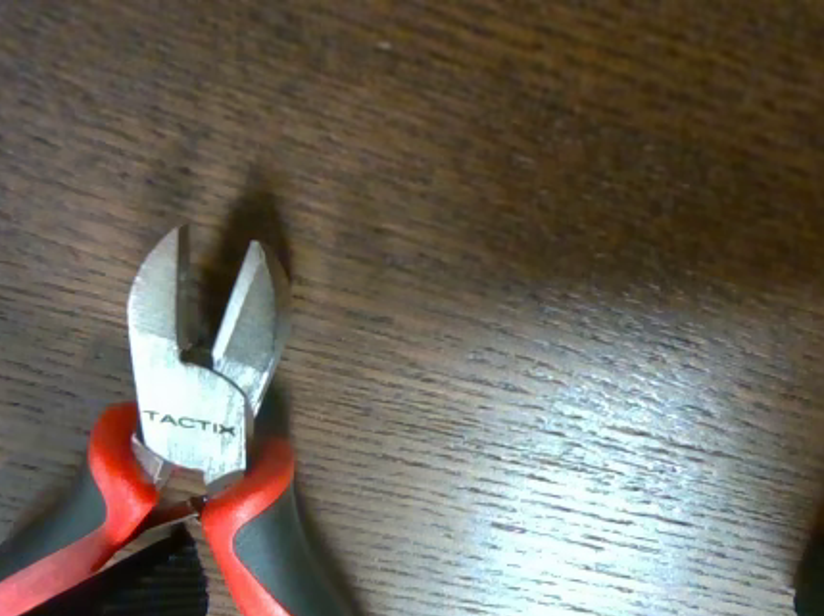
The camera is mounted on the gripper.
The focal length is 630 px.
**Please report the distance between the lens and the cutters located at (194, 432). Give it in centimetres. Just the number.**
7.3

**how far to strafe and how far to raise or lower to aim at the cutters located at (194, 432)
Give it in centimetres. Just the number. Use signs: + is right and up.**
(-3.5, +3.1)

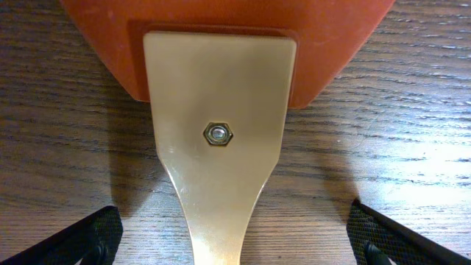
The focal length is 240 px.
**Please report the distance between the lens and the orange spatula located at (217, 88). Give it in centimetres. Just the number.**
5.6

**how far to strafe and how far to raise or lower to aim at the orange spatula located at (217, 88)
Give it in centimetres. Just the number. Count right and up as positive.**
(-0.3, +5.7)

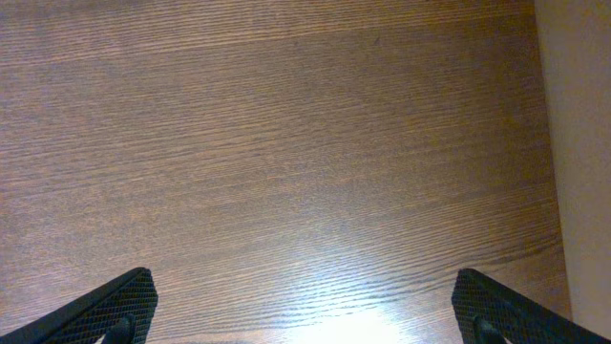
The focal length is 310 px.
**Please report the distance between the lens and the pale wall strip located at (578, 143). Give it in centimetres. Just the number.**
32.3

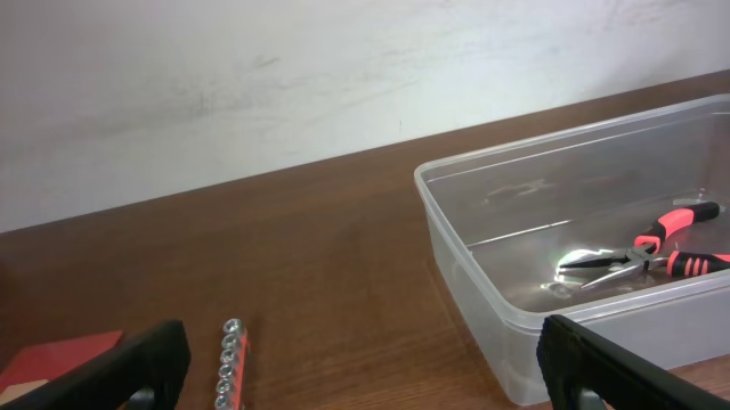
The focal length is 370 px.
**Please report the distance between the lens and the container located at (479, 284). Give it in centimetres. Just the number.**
21.1

